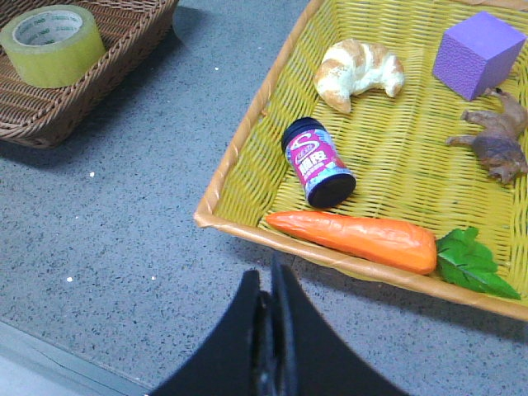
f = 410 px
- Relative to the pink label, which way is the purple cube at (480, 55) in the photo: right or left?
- right
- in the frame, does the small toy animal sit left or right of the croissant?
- right
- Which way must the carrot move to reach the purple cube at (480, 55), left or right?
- right
